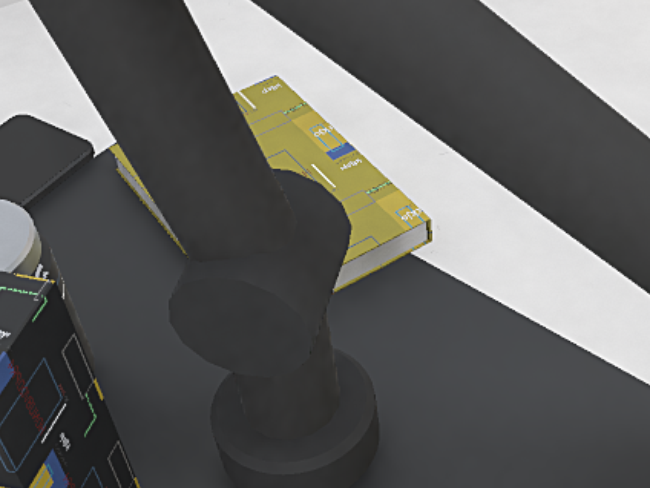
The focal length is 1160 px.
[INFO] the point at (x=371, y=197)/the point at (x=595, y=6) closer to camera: the point at (x=371, y=197)
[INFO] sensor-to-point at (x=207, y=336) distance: 499 millimetres
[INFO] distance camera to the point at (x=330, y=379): 550 millimetres
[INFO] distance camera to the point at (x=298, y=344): 487 millimetres
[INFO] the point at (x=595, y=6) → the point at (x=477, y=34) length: 496 millimetres
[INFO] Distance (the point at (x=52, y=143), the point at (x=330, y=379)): 325 millimetres
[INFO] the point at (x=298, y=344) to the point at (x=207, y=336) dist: 40 millimetres
